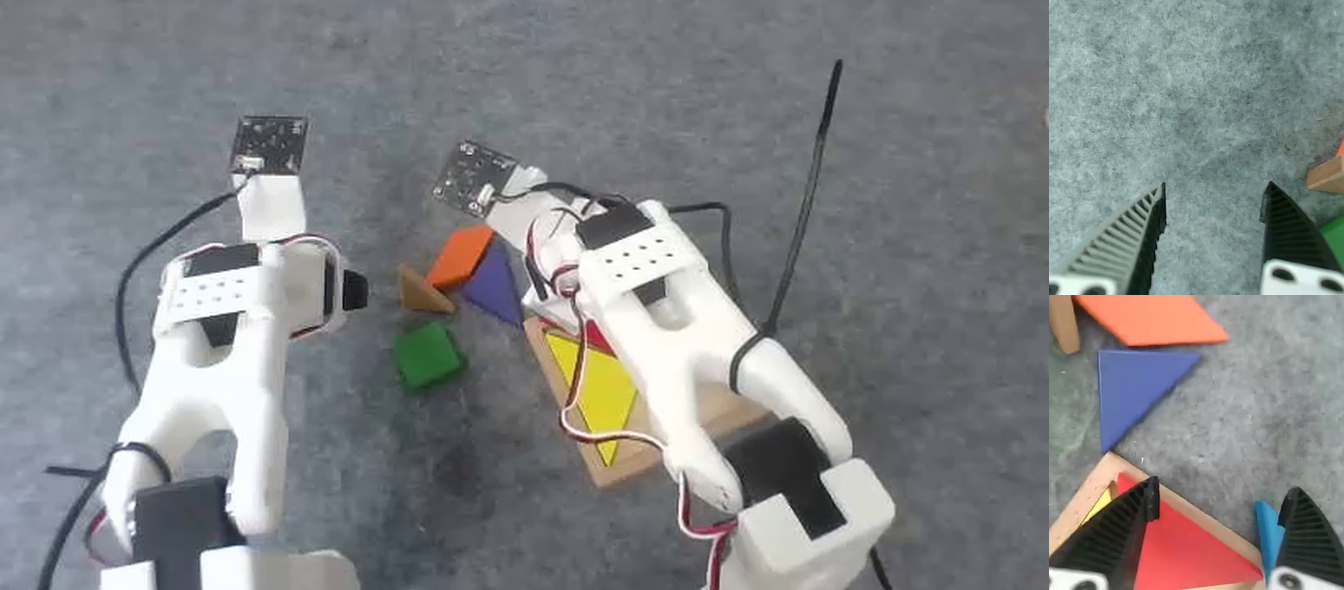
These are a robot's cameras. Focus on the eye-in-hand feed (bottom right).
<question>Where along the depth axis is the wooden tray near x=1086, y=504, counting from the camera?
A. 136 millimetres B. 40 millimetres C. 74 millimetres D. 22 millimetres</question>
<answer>A.</answer>
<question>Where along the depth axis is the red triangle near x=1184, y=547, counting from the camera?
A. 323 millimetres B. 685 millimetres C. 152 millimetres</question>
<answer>C.</answer>
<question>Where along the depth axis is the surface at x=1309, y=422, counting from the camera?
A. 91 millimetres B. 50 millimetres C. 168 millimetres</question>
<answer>C.</answer>
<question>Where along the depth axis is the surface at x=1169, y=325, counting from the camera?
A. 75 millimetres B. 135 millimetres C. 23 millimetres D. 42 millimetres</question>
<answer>B.</answer>
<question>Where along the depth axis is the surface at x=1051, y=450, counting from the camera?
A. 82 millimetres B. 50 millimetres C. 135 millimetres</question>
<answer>C.</answer>
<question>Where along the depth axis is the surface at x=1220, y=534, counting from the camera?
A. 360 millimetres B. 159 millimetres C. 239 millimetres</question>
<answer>B.</answer>
